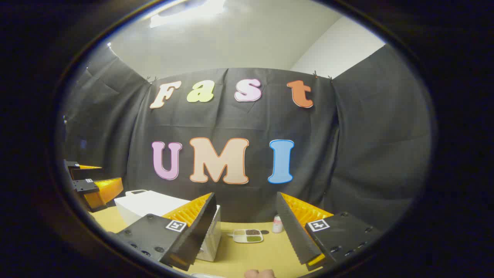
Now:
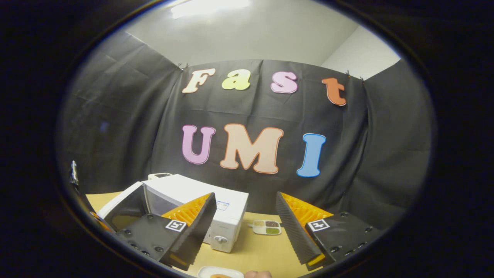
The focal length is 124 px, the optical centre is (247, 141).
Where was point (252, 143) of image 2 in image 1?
[218, 155]
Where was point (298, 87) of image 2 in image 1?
[262, 93]
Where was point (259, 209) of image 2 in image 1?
[237, 219]
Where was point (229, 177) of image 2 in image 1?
[200, 190]
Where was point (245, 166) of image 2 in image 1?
[215, 179]
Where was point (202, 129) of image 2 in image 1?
[169, 145]
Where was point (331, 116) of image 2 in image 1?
[298, 119]
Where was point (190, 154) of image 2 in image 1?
[161, 170]
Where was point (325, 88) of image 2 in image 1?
[290, 92]
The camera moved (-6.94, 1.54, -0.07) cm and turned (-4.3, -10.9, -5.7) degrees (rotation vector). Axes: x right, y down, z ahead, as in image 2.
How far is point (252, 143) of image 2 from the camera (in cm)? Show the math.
Match in image 1: (218, 155)
Lens distortion: small
With the camera's turn undone = (218, 155) rotated by (4.3, 10.9, 5.7) degrees = (241, 144)
Parallax in x = 241 - 252 = -11 px
Pixels from centre = 241 - 247 = -6 px
Depth = (focal length · move right - pixels from centre · move ahead) / parallax = (124 · (-6.94) - (-6) · (-0.07)) / (-11) = (-860.56 - 0.42) / (-11) = -860.98 / (-11) = 78.3 cm
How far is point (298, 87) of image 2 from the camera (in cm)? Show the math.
Match in image 1: (262, 93)
Lens distortion: too large to triangulate
Depth by eye ≈ 76.3 cm
